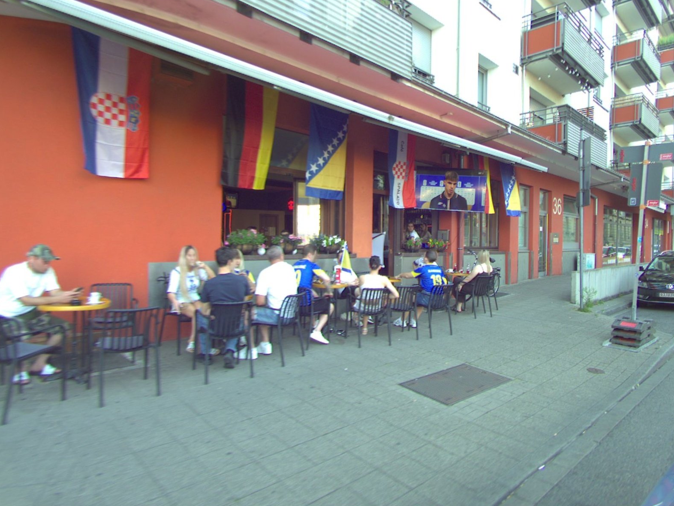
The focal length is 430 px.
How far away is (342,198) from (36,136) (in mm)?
4951

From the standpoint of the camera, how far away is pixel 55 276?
4543 mm

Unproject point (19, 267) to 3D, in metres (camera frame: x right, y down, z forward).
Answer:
(-3.03, 0.13, 4.17)

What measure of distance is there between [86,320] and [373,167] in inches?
224

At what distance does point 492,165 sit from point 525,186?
2.81 meters

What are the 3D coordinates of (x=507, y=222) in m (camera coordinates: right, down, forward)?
(5.15, -0.88, 12.70)

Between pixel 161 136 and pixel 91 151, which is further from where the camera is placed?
pixel 161 136

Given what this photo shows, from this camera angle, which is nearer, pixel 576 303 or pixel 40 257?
pixel 40 257

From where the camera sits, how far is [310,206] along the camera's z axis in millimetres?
8428

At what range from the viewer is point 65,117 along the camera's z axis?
5.14 m

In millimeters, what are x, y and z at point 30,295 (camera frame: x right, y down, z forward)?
(-2886, 390, 4117)

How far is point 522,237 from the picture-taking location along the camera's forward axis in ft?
44.8

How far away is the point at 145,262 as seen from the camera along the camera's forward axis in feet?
18.4

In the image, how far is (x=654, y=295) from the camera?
10.6m

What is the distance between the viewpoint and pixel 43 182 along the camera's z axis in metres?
5.10

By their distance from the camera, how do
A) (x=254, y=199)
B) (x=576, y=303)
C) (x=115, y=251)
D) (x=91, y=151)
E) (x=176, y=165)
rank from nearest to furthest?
(x=91, y=151), (x=115, y=251), (x=176, y=165), (x=576, y=303), (x=254, y=199)

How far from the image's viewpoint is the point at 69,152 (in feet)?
16.9

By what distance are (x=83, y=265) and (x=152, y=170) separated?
140 centimetres

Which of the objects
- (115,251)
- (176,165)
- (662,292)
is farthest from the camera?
(662,292)

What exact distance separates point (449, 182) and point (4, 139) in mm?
8063

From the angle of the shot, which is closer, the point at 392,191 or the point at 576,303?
the point at 392,191

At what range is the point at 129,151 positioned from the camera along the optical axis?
209 inches

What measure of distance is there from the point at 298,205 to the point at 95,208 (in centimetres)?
339
